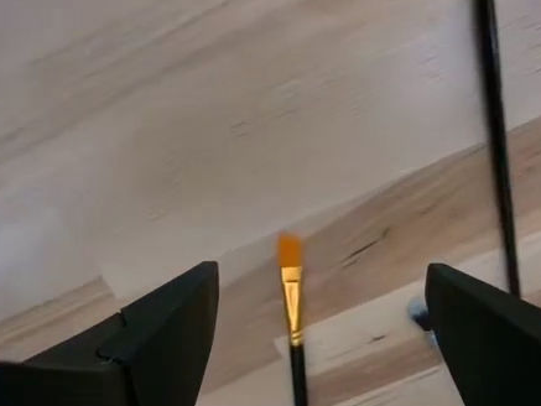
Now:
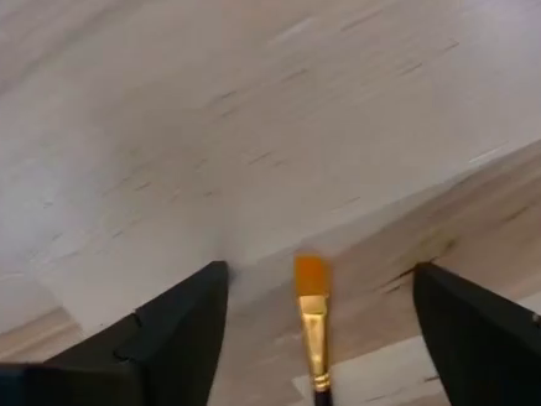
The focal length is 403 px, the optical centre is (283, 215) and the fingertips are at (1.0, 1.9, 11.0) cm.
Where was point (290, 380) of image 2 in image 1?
[272, 341]
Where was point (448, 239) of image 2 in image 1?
[385, 226]
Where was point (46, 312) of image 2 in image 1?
[90, 280]
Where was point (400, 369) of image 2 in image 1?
[355, 330]
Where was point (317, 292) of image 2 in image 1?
[295, 264]
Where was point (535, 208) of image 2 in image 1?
[440, 206]
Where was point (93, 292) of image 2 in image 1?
[128, 265]
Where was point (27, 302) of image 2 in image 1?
[76, 272]
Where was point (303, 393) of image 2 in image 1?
[282, 352]
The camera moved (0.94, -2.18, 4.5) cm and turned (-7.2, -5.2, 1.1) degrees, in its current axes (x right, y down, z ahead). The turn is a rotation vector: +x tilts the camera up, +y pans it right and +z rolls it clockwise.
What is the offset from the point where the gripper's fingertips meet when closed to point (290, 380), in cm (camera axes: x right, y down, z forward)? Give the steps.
In image 1: (272, 341)
Lens distortion: small
Corrected for the turn = (272, 341) rotated by (7.2, 5.2, -1.1) degrees = (310, 287)
Shift in y = 287 - 380 = -93 px
Pixels from centre = 287 - 215 = 72 px
Depth = (focal length × move down - pixels from centre × move ahead) / shift = (403 × (-2.18) - 72 × 4.5) / (-93) = (-878.54 - 324) / (-93) = -1202.54 / (-93) = 12.9 cm
Right of the camera = (x - centre x) × depth / focal length = (290 - 283) × 12.9 / 403 = 0.2 cm
Down from the camera = (y - centre y) × depth / focal length = (380 - 215) × 12.9 / 403 = 5.3 cm
Offset = (right, down, depth) - fingertips = (0.2, 5.3, 12.9) - (1.0, 1.9, 11.0) = (-0.8, 3.4, 1.9) cm
Is that point where the fingertips would close? no
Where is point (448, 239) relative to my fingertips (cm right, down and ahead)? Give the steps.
In image 1: (385, 226)
Lens distortion: small
Corrected for the turn = (385, 226) rotated by (7.2, 5.2, -1.1) degrees = (425, 172)
Shift in y = 172 - 239 = -67 px
Pixels from centre = 172 - 215 = -43 px
Depth = (focal length × move down - pixels from centre × move ahead) / shift = (403 × (-2.18) - (-43) × 4.5) / (-67) = (-878.54 - (-193.5)) / (-67) = -685.04 / (-67) = 10.2 cm
Right of the camera = (x - centre x) × depth / focal length = (448 - 283) × 10.2 / 403 = 4.2 cm
Down from the camera = (y - centre y) × depth / focal length = (239 - 215) × 10.2 / 403 = 0.6 cm
Offset = (right, down, depth) - fingertips = (4.2, 0.6, 10.2) - (1.0, 1.9, 11.0) = (3.2, -1.3, -0.8) cm
Is that point where the fingertips would close? maybe
